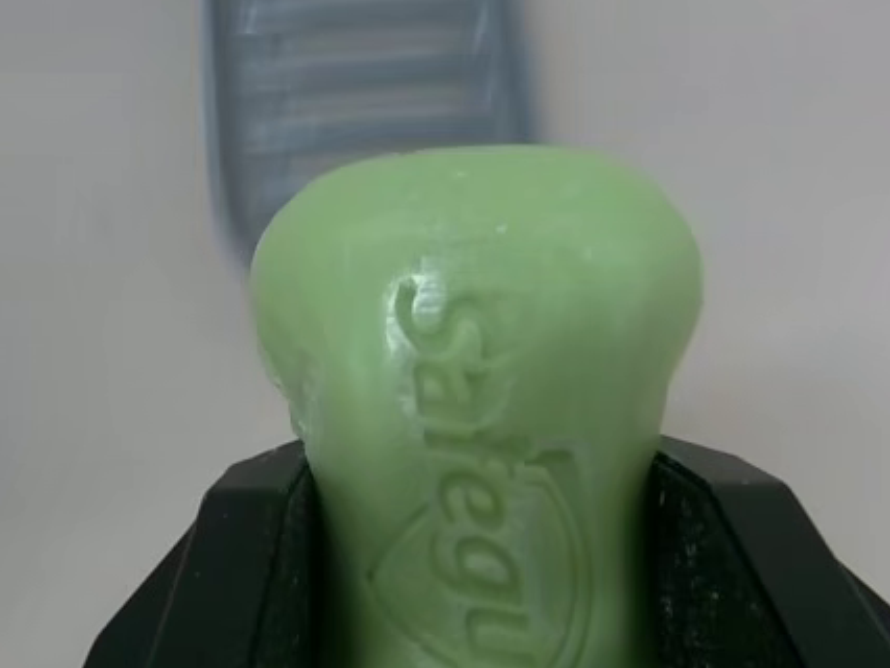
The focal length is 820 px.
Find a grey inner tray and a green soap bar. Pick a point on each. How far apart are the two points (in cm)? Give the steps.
Grey inner tray: at (360, 15), depth ≈ 14.7 cm
Green soap bar: at (477, 316), depth ≈ 7.6 cm
Offset across the image ≈ 6.4 cm
Depth offset = 14.7 − 7.6 = 7.1 cm
Distance = √(offset across the image² + depth offset²) = √(6.4² + 7.1²) = 9.6 cm
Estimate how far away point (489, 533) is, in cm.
7.6
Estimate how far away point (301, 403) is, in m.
0.09
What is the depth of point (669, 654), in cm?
7.9
